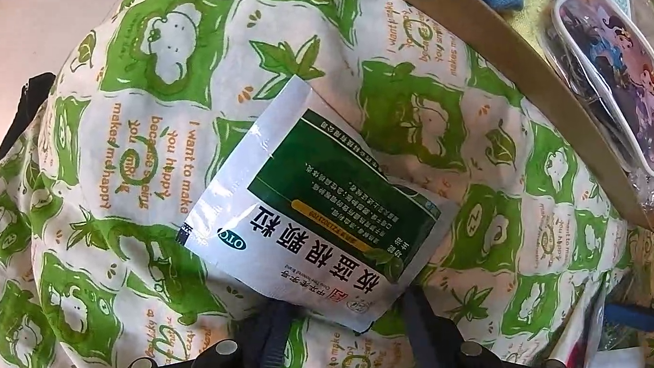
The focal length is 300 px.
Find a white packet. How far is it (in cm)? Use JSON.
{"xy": [298, 215], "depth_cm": 9.2}
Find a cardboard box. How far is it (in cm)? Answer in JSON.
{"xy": [474, 32], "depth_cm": 9.2}
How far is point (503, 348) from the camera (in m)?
0.134
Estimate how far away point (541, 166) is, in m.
0.125
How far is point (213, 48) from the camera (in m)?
0.074
